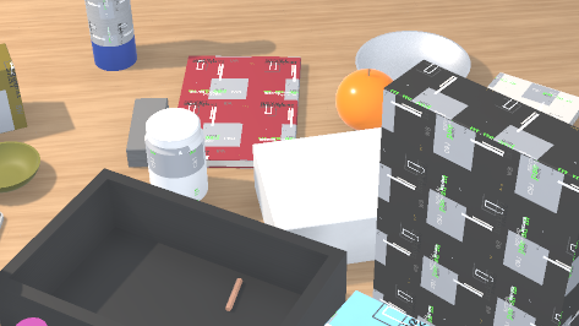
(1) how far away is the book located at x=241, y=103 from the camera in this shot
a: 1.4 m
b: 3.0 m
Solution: a
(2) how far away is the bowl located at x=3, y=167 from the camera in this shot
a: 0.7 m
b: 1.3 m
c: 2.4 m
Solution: b
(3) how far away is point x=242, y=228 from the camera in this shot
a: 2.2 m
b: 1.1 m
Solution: b
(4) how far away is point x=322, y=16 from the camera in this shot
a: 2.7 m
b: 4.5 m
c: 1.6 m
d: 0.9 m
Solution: c
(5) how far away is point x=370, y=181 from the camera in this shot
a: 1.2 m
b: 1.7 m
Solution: a
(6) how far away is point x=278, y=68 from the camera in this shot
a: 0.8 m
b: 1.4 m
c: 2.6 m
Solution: b
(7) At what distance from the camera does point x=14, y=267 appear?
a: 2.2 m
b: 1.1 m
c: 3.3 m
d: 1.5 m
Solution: b
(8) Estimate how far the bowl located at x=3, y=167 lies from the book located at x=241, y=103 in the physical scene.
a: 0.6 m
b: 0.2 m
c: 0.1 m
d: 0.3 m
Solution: d
